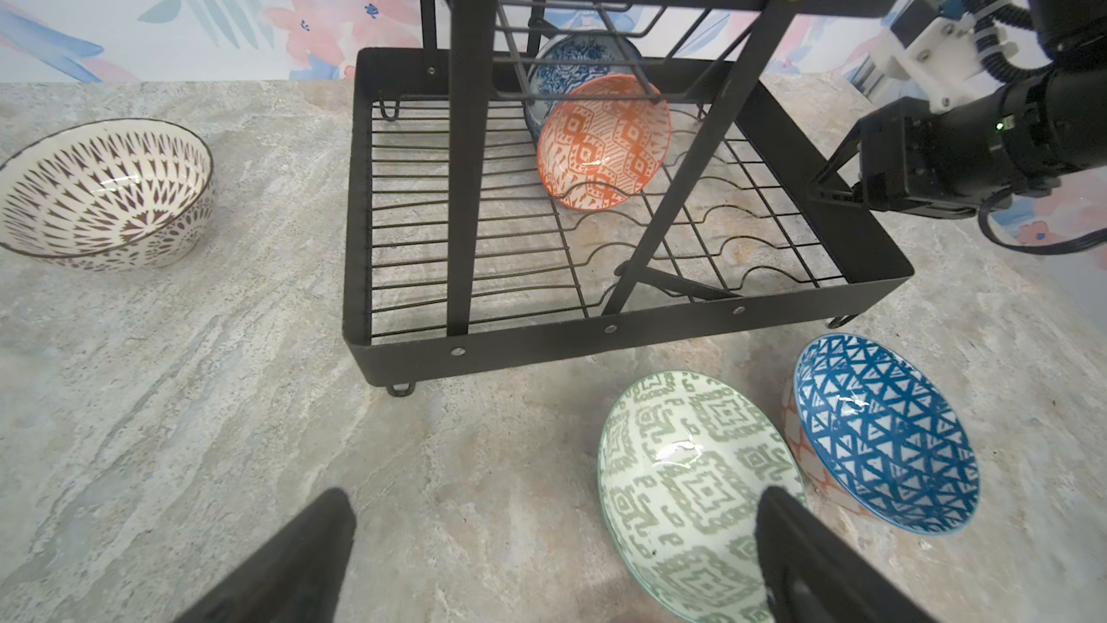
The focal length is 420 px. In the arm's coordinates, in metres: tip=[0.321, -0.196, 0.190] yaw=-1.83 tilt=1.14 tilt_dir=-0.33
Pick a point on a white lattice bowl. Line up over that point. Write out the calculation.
White lattice bowl: pixel (98, 200)
Spot straight below the gripper: (500, 580)
Offset right in the image ~ -0.301 m
Offset up in the image ~ 0.207 m
Image right, in the arm's axes = (cos(yaw), sin(yaw)) = (cos(-1.83), sin(-1.83)) = (-0.256, -0.967)
Image up, in the arm's axes = (-sin(yaw), cos(yaw)) = (0.967, -0.256)
Move = offset right * image right + offset up * image up = -0.301 * (-0.256, -0.967) + 0.207 * (0.967, -0.256) = (0.277, 0.238) m
Goal = tip + move = (0.321, -0.196) + (0.277, 0.238) = (0.598, 0.042) m
Distance to move = sqrt(0.277**2 + 0.238**2) = 0.365 m
Already lined up (within 0.02 m)? 0.365 >= 0.02, so no
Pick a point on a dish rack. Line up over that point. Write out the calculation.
Dish rack: pixel (491, 280)
Spot straight below the gripper: (500, 580)
Offset right in the image ~ -0.021 m
Offset up in the image ~ 0.188 m
Image right, in the arm's axes = (cos(yaw), sin(yaw)) = (cos(-1.83), sin(-1.83)) = (-0.256, -0.967)
Image up, in the arm's axes = (-sin(yaw), cos(yaw)) = (0.967, -0.256)
Move = offset right * image right + offset up * image up = -0.021 * (-0.256, -0.967) + 0.188 * (0.967, -0.256) = (0.187, -0.028) m
Goal = tip + move = (0.321, -0.196) + (0.187, -0.028) = (0.508, -0.224) m
Distance to move = sqrt(0.187**2 + (-0.028)**2) = 0.189 m
Already lined up (within 0.02 m)? 0.189 >= 0.02, so no
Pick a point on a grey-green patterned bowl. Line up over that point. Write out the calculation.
Grey-green patterned bowl: pixel (694, 453)
Spot straight below the gripper: (500, 580)
Offset right in the image ~ 0.124 m
Offset up in the image ~ 0.064 m
Image right, in the arm's axes = (cos(yaw), sin(yaw)) = (cos(-1.83), sin(-1.83)) = (-0.256, -0.967)
Image up, in the arm's axes = (-sin(yaw), cos(yaw)) = (0.967, -0.256)
Move = offset right * image right + offset up * image up = 0.124 * (-0.256, -0.967) + 0.064 * (0.967, -0.256) = (0.030, -0.136) m
Goal = tip + move = (0.321, -0.196) + (0.030, -0.136) = (0.351, -0.332) m
Distance to move = sqrt(0.030**2 + (-0.136)**2) = 0.139 m
Already lined up (within 0.02 m)? 0.139 >= 0.02, so no
